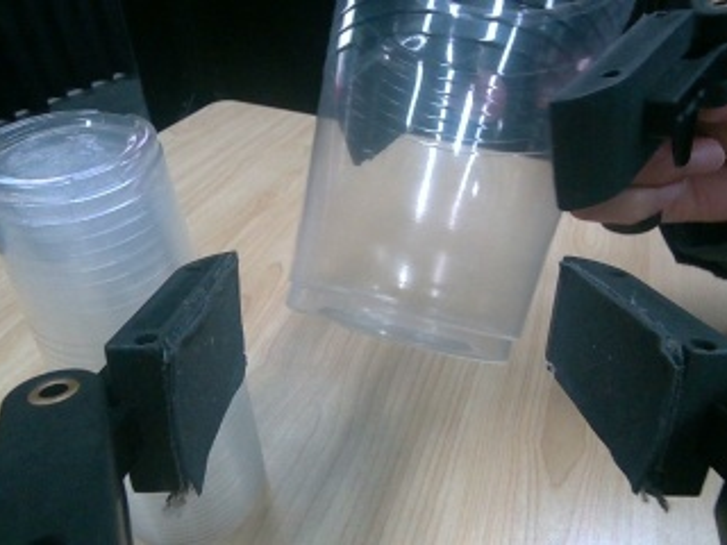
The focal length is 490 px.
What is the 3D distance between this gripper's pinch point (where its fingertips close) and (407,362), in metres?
0.21

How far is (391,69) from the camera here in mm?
114

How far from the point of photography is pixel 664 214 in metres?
0.21

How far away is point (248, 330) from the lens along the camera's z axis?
0.33 metres

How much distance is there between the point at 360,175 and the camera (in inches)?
4.74

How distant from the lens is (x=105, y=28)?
2175 mm

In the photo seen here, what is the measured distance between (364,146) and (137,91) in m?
2.46

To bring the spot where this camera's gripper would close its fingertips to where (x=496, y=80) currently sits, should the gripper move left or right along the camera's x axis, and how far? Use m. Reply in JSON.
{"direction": "right", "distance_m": 0.022}

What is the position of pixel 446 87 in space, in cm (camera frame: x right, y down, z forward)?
(1.9, -4.2, 11.2)

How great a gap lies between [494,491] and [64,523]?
0.24 m

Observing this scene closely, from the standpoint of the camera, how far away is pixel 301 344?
321 millimetres

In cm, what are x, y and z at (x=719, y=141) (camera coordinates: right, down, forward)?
(13.4, -4.9, 18.7)

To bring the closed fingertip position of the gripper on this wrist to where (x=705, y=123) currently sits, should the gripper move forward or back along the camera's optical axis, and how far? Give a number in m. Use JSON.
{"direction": "forward", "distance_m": 0.072}

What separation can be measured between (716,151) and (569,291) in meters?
0.13

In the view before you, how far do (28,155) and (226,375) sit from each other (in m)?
0.09

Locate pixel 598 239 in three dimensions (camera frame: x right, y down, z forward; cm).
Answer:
(20.0, -2.8, 42.3)

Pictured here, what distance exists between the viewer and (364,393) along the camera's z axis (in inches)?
11.47

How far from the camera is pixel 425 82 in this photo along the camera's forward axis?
0.11m

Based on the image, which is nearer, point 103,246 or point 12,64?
point 103,246

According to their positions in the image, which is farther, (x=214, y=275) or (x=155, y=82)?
(x=155, y=82)

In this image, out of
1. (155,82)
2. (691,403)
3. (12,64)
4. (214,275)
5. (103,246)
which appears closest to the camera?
(691,403)

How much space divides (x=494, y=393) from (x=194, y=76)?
4.634ft

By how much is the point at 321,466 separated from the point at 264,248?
0.20 meters

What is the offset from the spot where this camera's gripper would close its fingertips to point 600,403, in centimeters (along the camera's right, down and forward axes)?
(3.4, 1.6, -2.5)

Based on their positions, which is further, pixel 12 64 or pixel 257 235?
pixel 12 64

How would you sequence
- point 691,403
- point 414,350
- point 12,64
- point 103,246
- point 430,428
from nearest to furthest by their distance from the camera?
1. point 691,403
2. point 103,246
3. point 430,428
4. point 414,350
5. point 12,64

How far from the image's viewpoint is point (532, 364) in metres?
0.31
